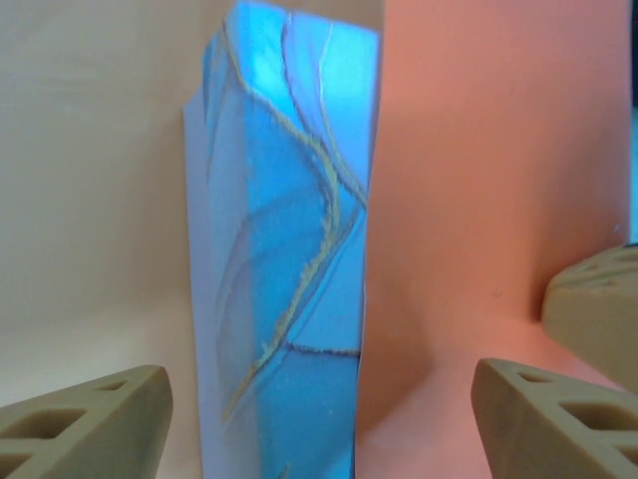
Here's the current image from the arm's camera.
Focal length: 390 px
Query: Let me know the depth of the gift box at pixel [284, 258]. Use centimeters. Just the number.
Result: 7.8
Query: What's the camera's distance to pixel [189, 440] (centimeters)? Just the number.
Result: 13.7
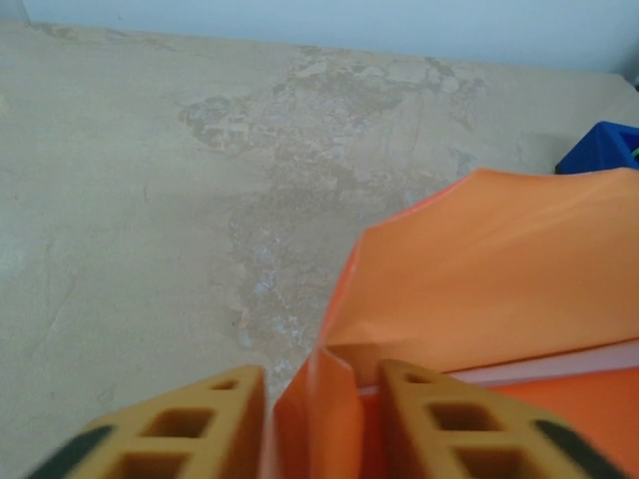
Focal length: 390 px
Query: Let me know the depth of pixel [407, 166]. Use centimeters. Just the number.
Result: 38.4
Query: What's the camera's distance to pixel [373, 91] (centimeters)? Just the number.
Result: 45.1
